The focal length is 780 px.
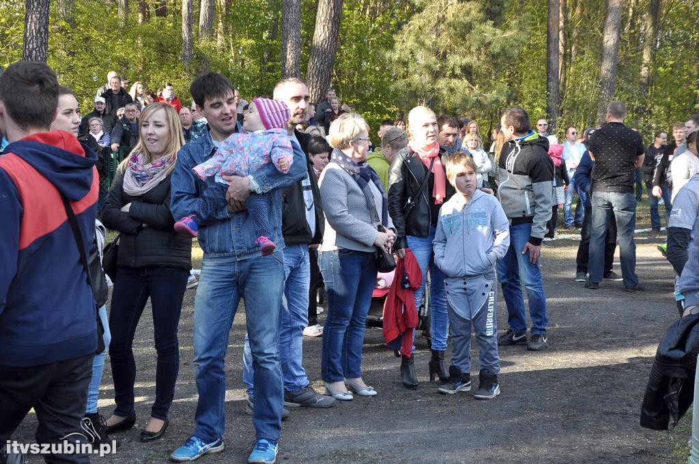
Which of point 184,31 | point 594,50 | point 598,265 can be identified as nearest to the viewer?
point 598,265

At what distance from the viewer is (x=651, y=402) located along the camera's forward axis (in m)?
4.02

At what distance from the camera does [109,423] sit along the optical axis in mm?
5055

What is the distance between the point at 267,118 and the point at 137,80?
16.9 m

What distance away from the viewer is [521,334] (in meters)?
7.69

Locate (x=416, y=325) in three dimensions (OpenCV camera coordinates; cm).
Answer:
(53, 74, 620)

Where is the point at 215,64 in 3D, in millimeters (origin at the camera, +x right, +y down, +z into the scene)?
(-3766, -4705, 21969)

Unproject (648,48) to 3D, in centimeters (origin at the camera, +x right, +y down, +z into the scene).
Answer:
(1382, -848, 3622)

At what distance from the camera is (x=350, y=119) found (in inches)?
232

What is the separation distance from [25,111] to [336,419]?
10.6 ft

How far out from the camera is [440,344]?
6438 millimetres

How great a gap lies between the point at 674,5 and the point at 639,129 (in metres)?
7.79

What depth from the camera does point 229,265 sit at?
451 centimetres

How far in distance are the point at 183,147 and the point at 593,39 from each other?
3794 centimetres

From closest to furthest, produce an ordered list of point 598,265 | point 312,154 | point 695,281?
point 695,281
point 312,154
point 598,265

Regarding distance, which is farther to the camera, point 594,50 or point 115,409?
point 594,50

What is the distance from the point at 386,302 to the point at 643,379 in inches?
88.2

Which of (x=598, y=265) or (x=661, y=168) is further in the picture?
(x=661, y=168)

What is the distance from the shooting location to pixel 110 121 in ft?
51.5

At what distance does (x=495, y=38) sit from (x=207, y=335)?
29.4m

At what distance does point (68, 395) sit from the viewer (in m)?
3.08

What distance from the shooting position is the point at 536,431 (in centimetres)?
521
